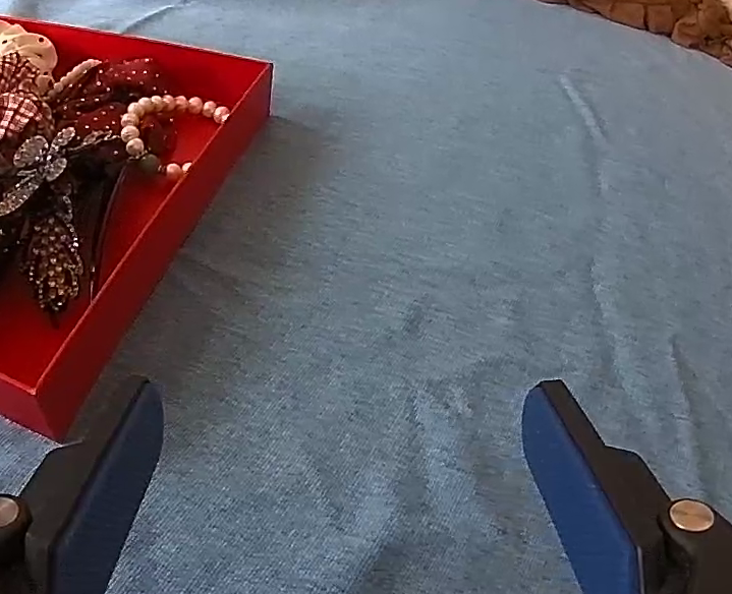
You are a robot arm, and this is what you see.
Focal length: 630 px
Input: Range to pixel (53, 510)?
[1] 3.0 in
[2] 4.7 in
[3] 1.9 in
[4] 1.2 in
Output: [1] 3.0 in
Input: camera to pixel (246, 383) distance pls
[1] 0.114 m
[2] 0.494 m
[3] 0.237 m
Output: [3] 0.237 m
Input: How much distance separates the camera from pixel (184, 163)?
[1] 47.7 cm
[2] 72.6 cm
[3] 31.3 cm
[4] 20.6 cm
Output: [3] 31.3 cm
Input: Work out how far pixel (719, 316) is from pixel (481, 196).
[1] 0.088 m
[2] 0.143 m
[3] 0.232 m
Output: [2] 0.143 m
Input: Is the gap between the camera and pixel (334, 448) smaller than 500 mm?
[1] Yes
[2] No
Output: [1] Yes
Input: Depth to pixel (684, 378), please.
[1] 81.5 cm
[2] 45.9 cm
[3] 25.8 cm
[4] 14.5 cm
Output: [3] 25.8 cm
